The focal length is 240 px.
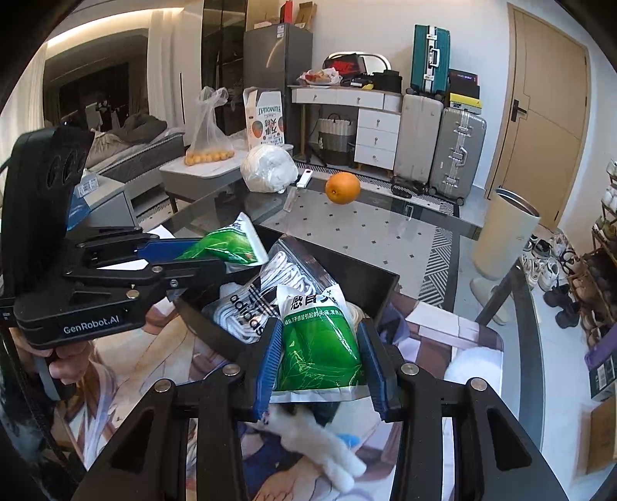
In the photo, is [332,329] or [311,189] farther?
[311,189]

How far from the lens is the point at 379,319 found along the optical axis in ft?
0.524

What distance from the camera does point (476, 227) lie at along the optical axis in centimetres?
43.8

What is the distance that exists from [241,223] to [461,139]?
1.758m

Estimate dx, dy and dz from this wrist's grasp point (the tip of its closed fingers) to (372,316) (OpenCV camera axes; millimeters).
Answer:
(53, 13, 105)

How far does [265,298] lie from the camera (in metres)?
0.204

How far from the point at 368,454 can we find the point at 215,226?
1.300 ft

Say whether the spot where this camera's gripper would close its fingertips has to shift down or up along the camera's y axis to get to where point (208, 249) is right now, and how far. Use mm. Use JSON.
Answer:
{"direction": "up", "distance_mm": 49}

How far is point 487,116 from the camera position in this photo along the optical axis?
1.339 metres

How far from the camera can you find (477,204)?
5.420ft

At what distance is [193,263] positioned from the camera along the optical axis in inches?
5.28

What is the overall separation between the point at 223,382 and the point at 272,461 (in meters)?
0.133

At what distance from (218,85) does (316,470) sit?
3.136 meters

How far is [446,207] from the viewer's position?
59.55 inches

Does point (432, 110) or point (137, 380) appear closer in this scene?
point (137, 380)

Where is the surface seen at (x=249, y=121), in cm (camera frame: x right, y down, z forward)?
(-35.3, -73.3, 98.5)

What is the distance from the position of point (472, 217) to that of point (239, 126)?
2.506m

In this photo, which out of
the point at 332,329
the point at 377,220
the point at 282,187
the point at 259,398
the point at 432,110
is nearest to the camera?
the point at 259,398

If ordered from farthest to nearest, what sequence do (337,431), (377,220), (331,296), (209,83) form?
(209,83) > (377,220) > (337,431) > (331,296)

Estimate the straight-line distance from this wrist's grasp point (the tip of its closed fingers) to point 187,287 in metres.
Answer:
0.086

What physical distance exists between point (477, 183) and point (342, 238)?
84.73 inches

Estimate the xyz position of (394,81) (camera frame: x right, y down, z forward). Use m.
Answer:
(0.567, -1.420, 1.326)

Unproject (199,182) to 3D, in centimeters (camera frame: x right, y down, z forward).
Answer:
(-52.2, -37.1, 88.4)

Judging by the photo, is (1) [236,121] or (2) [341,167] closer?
(2) [341,167]

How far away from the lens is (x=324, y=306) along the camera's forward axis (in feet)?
0.369

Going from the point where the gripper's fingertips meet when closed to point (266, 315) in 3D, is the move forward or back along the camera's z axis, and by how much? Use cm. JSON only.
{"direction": "forward", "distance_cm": 6.7}

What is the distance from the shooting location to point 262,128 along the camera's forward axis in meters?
1.019
